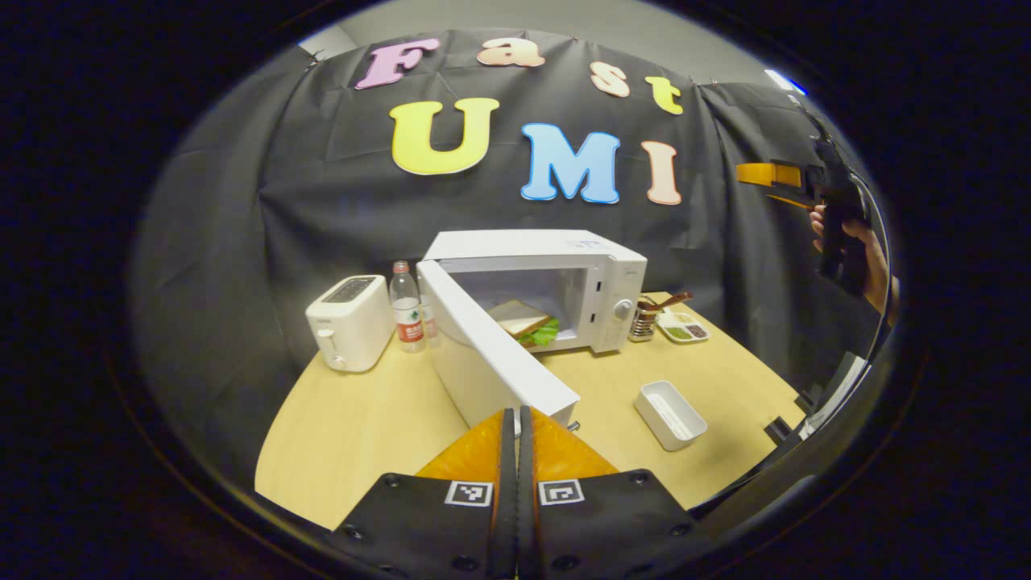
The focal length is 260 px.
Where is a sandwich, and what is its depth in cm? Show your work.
Pixel: (532, 327)
Endpoints: (490, 309), (553, 338)
Size in the image = √((553 − 490)² + (338 − 309)²) = 69 px
Physical size ≈ 17.5 cm
Distance = focal length × physical size / size in the image = 260 × 17.5 / 69 = 65.9 cm
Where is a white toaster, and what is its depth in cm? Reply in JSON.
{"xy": [349, 312], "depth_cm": 42.5}
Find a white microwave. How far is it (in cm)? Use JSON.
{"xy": [585, 276], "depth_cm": 52.7}
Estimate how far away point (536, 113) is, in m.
0.67
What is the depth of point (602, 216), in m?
0.87
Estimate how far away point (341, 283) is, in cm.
54.5
